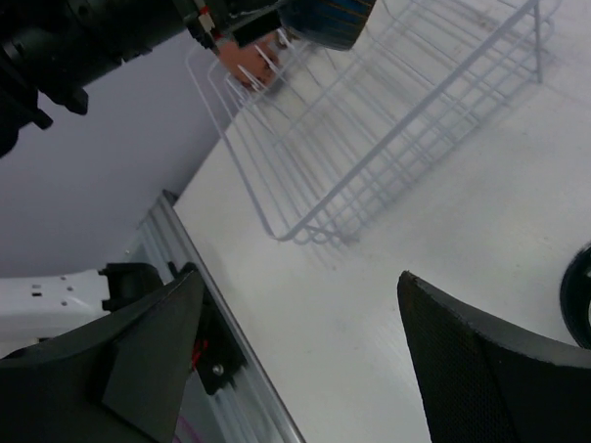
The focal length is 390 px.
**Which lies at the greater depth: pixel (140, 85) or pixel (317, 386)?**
pixel (140, 85)

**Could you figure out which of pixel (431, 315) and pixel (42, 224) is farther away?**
pixel (42, 224)

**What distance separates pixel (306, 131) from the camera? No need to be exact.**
~539mm

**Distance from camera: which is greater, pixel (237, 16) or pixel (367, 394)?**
pixel (367, 394)

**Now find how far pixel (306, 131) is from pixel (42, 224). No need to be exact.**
~469mm

